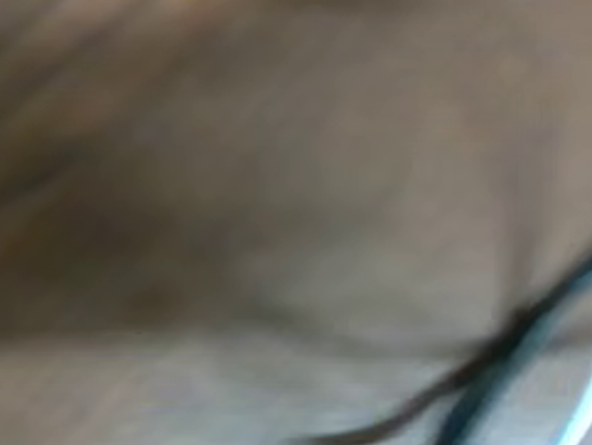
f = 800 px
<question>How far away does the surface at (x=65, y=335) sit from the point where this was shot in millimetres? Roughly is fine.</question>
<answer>201 mm</answer>
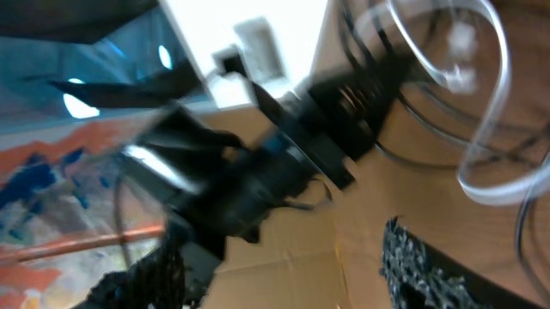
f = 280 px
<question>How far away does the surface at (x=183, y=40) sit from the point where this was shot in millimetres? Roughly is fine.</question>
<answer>705 mm</answer>
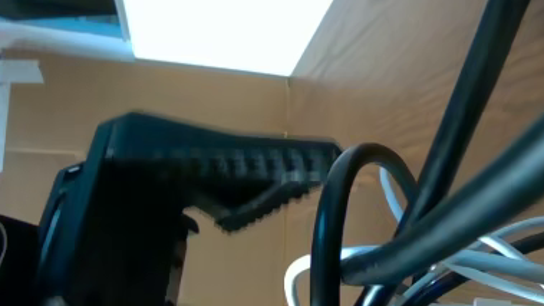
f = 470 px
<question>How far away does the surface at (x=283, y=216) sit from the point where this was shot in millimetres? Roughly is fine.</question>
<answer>1046 mm</answer>
